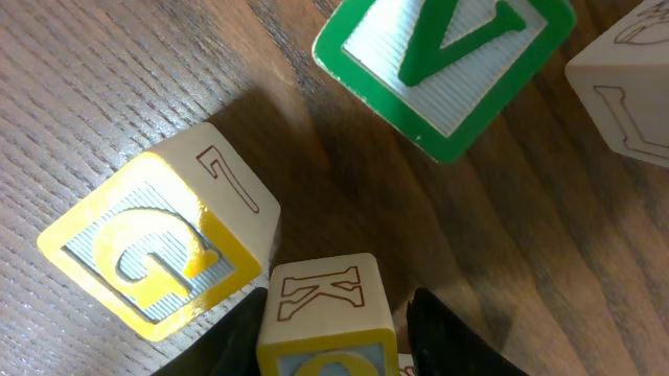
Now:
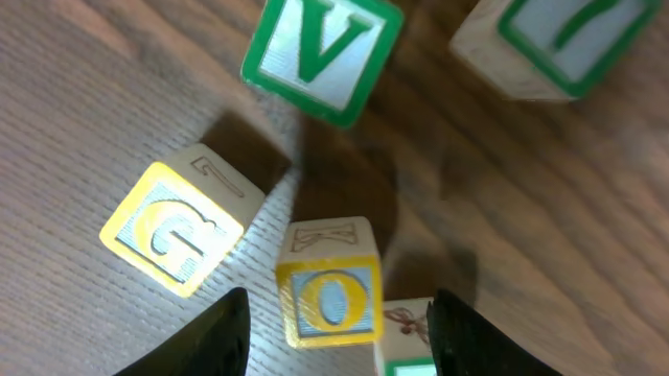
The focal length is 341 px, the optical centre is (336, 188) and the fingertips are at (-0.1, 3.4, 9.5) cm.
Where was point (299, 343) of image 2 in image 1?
out of view
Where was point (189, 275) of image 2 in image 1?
[167, 314]
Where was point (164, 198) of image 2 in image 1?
[151, 206]
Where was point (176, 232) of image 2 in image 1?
[158, 255]
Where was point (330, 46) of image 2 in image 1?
[459, 41]
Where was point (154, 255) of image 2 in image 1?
[119, 280]
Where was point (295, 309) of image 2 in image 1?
out of view
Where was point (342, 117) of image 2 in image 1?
[443, 147]
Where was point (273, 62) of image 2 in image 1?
[365, 43]
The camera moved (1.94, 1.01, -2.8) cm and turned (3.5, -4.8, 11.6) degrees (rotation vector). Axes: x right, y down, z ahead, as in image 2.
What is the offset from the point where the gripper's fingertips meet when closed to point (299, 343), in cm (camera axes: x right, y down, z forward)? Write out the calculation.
Match in image 1: out of view, so can't triangulate
Depth by eye ≈ 10.2 cm
Right of the camera = (x - centre x) · depth / focal length = (299 - 336) · 10.2 / 341 = -1.1 cm
Down from the camera = (y - centre y) · depth / focal length = (343 - 188) · 10.2 / 341 = 4.6 cm
Offset = (right, down, depth) - fingertips = (-1.1, 4.6, 10.2) - (-0.1, 3.4, 9.5) = (-1.0, 1.2, 0.7) cm
Would closing now pinch that exact spot? maybe
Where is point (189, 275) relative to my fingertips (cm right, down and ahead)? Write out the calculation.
Match in image 1: (167, 314)
Lens distortion: small
With the camera's turn undone = (167, 314) rotated by (-3.5, 4.8, -11.6) degrees = (227, 362)
Parallax in y = 362 - 275 = 87 px
Pixels from centre = 362 - 188 = 174 px
Depth = (focal length · move down - pixels from centre · move ahead) / parallax = (341 · 1.01 - 174 · (-2.8)) / 87 = (344.41 - (-487.2)) / 87 = 831.61 / 87 = 9.6 cm
Right of the camera = (x - centre x) · depth / focal length = (189 - 336) · 9.6 / 341 = -4.1 cm
Down from the camera = (y - centre y) · depth / focal length = (275 - 188) · 9.6 / 341 = 2.4 cm
Offset = (right, down, depth) - fingertips = (-4.1, 2.4, 9.6) - (-0.1, 3.4, 9.5) = (-4.0, -1.0, 0.1) cm
Would closing now pinch that exact spot? maybe
